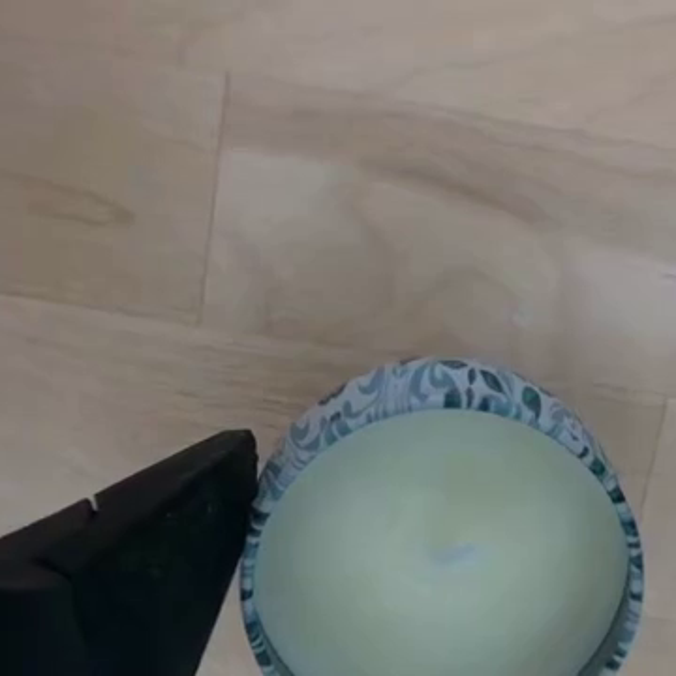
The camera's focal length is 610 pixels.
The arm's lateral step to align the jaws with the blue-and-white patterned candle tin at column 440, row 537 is 0.7 centimeters left.
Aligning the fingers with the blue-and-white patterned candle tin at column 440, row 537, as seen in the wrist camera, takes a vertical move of 0.9 centimeters down.
